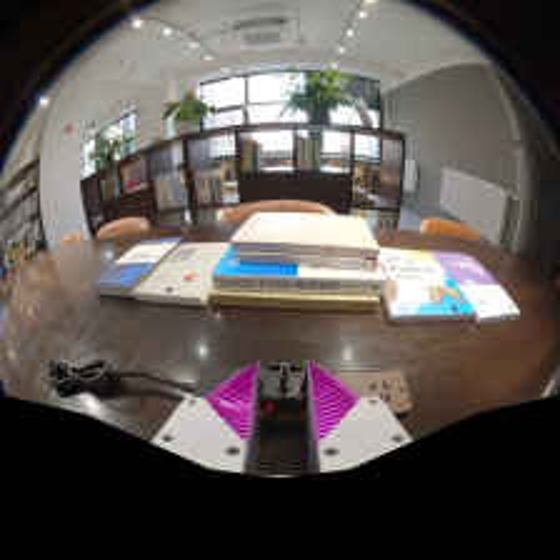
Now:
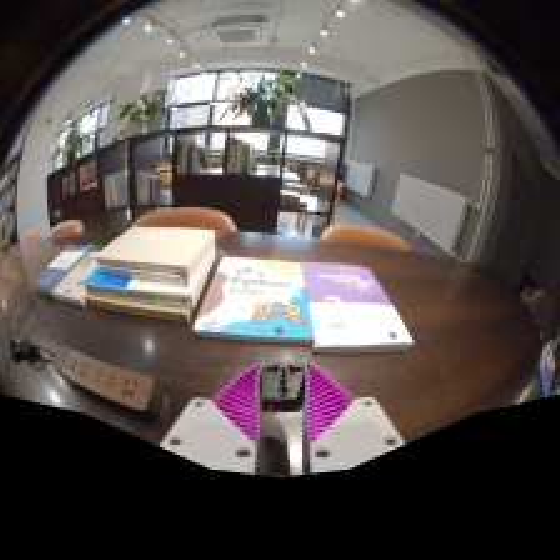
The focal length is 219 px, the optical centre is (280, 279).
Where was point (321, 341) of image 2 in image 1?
[481, 314]
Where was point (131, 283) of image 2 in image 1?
[299, 271]
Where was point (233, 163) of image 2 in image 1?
[302, 160]
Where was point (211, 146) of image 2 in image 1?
hidden
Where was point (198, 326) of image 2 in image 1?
[394, 311]
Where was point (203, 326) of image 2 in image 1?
[399, 310]
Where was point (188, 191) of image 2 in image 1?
[256, 189]
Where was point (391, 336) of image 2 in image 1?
[509, 308]
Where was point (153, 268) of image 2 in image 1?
[334, 252]
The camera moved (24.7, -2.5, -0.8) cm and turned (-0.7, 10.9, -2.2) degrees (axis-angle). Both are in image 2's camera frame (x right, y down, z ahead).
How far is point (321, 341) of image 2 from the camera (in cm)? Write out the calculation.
Match in image 1: (481, 314)
Lens distortion: too large to triangulate
Depth by eye ≈ 33.9 cm
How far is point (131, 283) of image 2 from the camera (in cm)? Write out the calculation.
Match in image 1: (299, 271)
Lens distortion: too large to triangulate
Depth by eye ≈ 34.2 cm
